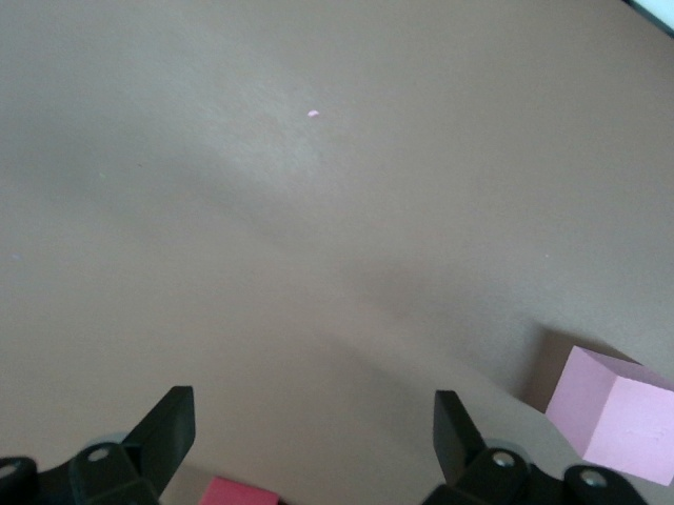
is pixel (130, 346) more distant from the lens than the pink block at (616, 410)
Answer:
Yes.
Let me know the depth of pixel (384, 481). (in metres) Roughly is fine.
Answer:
Somewhere near 0.35 m.
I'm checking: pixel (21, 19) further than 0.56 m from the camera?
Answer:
No.
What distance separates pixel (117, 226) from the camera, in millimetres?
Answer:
338 mm from the camera.
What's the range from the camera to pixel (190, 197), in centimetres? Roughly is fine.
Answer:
About 33 cm from the camera.
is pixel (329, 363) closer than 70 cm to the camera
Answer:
Yes.
